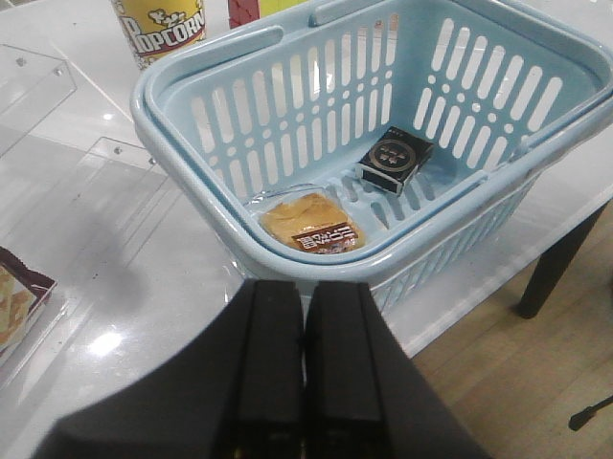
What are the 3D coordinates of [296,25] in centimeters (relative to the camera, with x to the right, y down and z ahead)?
(-0.9, -15.1, 38.9)

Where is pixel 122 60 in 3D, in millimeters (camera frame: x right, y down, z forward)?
(-260, -207, 664)

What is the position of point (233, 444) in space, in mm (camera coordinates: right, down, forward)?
(-11, 35, 70)

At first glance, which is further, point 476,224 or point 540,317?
point 540,317

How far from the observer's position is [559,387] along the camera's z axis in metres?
1.149

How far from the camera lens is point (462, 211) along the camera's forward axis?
0.836ft

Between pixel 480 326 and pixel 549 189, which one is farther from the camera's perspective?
pixel 480 326

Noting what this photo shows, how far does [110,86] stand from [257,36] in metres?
0.345

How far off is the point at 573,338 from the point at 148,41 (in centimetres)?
122.8

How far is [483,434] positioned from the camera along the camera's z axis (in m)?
1.084

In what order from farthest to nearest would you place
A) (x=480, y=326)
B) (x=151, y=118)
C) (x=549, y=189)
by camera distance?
1. (x=480, y=326)
2. (x=549, y=189)
3. (x=151, y=118)

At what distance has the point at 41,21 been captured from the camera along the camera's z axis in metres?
0.729

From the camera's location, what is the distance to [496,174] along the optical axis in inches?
10.66

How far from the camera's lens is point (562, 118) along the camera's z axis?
300 millimetres

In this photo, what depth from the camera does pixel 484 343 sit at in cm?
122.3

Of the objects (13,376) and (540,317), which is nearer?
(13,376)

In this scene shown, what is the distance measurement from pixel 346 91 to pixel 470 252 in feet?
0.648

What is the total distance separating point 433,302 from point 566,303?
1.067 m

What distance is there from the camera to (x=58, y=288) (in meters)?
0.434

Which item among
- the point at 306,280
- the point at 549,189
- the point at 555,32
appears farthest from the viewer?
the point at 549,189

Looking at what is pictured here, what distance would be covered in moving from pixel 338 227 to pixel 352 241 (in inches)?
0.71

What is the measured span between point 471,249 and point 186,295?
10.76 inches

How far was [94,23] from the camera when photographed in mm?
726
